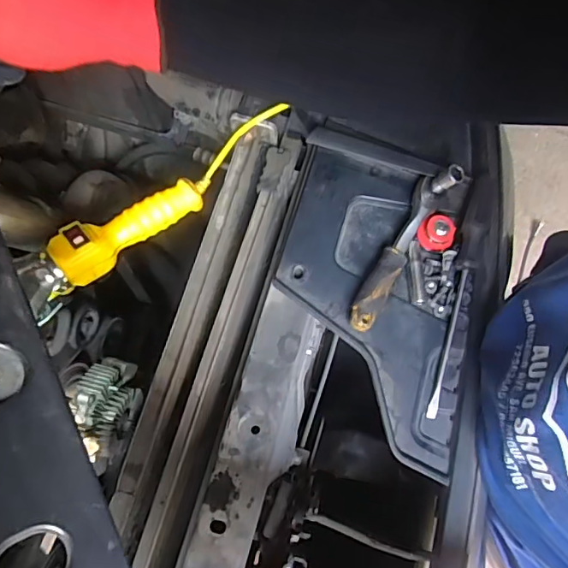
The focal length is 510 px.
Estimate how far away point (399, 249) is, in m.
0.474
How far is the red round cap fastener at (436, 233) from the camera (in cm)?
51.5
